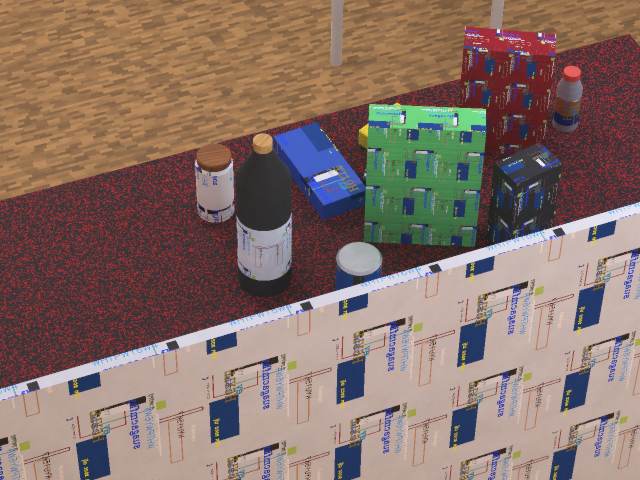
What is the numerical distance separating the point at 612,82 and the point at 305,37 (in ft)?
4.548

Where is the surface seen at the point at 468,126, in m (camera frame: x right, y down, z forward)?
(0.236, -0.181, 3.059)

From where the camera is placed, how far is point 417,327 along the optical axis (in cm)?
280.7

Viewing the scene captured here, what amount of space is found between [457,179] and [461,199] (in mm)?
46

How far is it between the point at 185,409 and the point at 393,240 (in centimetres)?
64.5

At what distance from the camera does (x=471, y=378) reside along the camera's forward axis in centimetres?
294.8

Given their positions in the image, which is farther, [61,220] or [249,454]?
[61,220]

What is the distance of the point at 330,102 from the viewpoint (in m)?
4.612

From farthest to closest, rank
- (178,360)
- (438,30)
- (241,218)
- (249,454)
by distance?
1. (438,30)
2. (241,218)
3. (249,454)
4. (178,360)

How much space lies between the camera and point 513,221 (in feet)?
10.362

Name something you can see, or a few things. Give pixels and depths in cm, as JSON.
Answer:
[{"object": "box", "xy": [424, 174], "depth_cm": 312.4}, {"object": "bottle", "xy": [568, 100], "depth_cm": 338.8}]

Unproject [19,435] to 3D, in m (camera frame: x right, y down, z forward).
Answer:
(-0.411, 0.267, 2.628)

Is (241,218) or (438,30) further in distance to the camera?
(438,30)

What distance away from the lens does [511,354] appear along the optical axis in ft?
9.664

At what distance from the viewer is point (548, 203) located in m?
3.185

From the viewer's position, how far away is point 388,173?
3127 mm

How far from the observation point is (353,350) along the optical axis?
9.140 feet

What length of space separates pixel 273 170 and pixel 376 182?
9.13 inches
